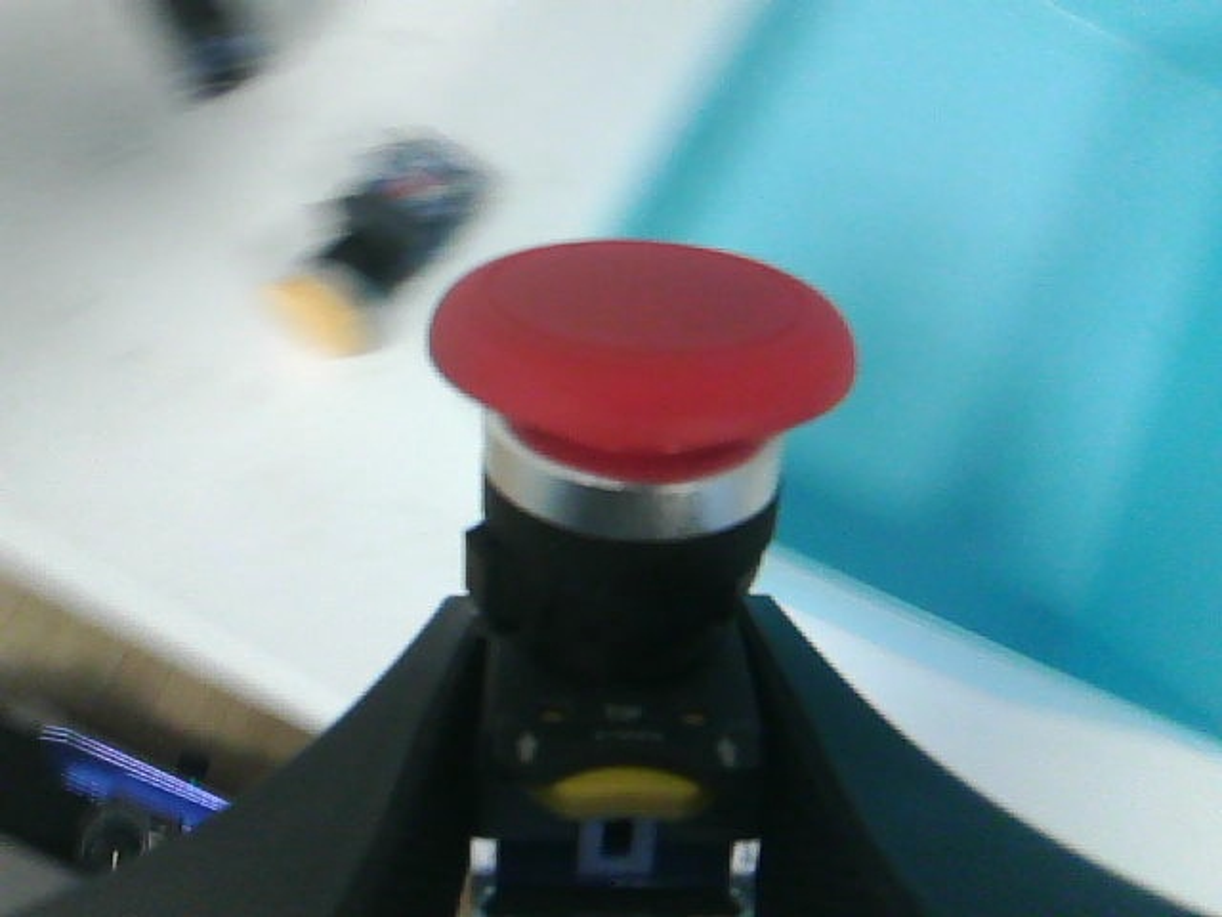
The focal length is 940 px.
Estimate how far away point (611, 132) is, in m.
0.388
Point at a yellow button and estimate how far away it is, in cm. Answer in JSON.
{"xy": [604, 791], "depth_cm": 8.7}
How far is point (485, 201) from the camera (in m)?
0.373
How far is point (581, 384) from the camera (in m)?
0.079
